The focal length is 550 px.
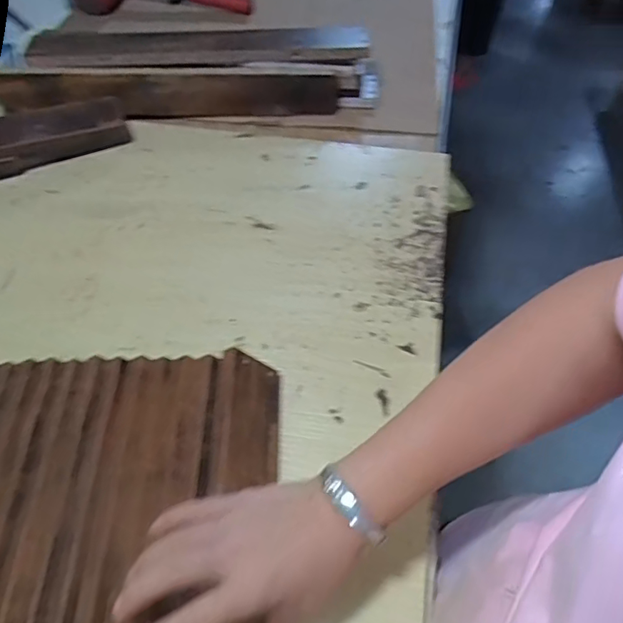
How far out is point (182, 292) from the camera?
0.589 metres

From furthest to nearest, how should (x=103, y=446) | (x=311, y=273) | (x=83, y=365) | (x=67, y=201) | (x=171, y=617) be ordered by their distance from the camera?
(x=67, y=201), (x=311, y=273), (x=83, y=365), (x=103, y=446), (x=171, y=617)

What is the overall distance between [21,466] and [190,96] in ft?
1.794

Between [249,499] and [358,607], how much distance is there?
13.1 centimetres

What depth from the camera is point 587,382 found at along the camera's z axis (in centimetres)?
32.2

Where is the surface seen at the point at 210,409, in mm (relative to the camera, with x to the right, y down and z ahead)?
(-83, 81, 449)

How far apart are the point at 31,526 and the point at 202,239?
0.347 m

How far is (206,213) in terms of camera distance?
665 millimetres

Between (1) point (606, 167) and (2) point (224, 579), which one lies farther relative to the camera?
(1) point (606, 167)

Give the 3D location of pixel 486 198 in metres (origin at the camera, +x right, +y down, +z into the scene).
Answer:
(0.664, -0.429, 2.065)

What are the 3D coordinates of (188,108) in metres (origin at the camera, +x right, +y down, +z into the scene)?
(-0.175, -0.289, 0.776)

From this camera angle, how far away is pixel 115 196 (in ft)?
2.218

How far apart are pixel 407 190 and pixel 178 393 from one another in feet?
1.289

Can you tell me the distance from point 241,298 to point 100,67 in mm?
411

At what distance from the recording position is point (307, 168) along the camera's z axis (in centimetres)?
70.5

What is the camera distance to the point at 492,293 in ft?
6.052

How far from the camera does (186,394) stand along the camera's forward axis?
1.495 ft

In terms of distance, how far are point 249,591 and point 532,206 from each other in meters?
2.048

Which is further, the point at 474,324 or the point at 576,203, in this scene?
the point at 576,203

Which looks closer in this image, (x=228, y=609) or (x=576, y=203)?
(x=228, y=609)

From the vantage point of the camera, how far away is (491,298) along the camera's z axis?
183.6cm

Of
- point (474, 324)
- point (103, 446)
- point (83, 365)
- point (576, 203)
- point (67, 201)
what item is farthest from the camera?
point (576, 203)

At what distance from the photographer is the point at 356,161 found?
718mm
